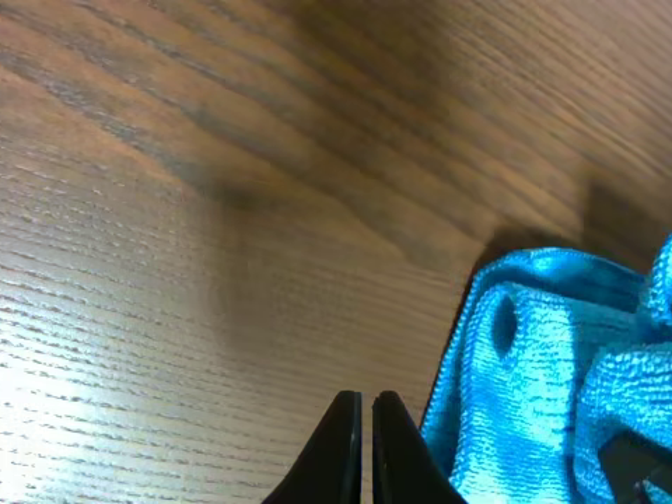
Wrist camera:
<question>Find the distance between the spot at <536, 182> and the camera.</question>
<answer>approximately 201 mm</answer>
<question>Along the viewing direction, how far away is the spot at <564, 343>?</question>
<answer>approximately 166 mm</answer>
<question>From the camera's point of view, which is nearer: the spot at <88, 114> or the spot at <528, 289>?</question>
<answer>the spot at <88, 114></answer>
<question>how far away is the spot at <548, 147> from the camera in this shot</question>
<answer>approximately 201 mm</answer>
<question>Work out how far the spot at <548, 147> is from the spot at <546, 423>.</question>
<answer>approximately 119 mm</answer>
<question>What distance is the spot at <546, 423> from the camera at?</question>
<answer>approximately 170 mm</answer>
